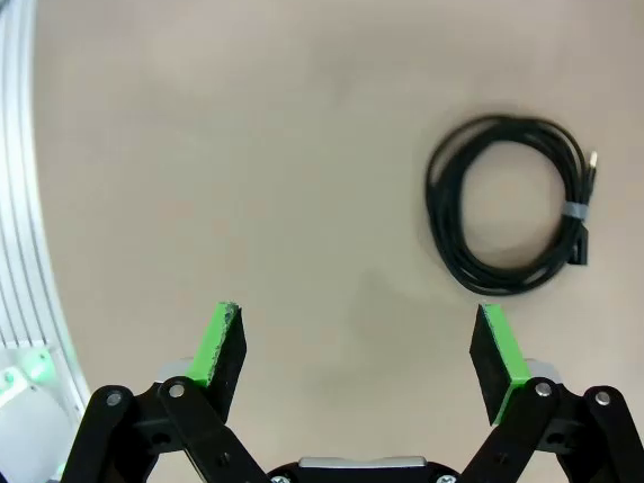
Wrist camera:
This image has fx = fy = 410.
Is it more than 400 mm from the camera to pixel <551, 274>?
No.

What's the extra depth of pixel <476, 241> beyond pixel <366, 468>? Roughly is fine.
Compared with pixel <366, 468>, pixel <476, 241> is farther from the lens by 215 mm.

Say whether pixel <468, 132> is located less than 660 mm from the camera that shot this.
Yes.

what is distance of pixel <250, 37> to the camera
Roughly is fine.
Seen from the camera, pixel <250, 37> lies at a depth of 265 mm.

